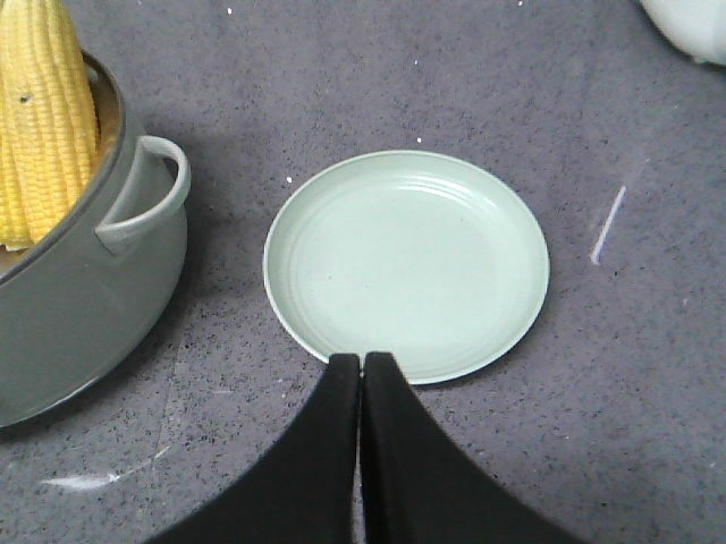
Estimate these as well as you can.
The z-distance from the camera to the spot at pixel 216,96 is 21 in.
The z-distance from the camera to the spot at pixel 635,358 is 15 in.
The z-distance from the camera to the spot at pixel 353,94 is 21 in.
The z-distance from the camera to the spot at pixel 602,496 is 13 in.
The z-distance from the camera to the spot at pixel 660,376 is 14 in.
